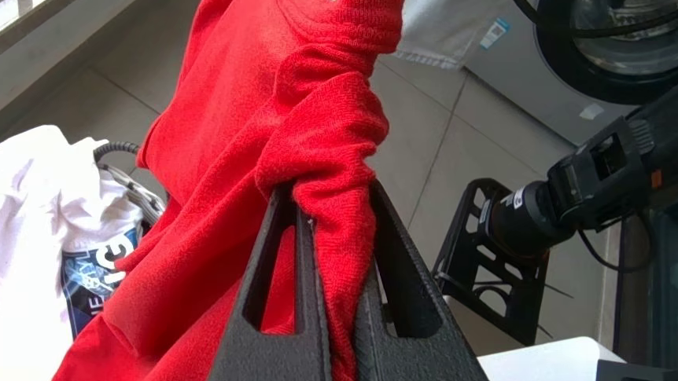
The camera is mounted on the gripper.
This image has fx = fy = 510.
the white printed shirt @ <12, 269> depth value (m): 0.55
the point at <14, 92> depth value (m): 0.89
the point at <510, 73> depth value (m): 1.65
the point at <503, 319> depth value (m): 0.69
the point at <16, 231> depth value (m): 0.56
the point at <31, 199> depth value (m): 0.57
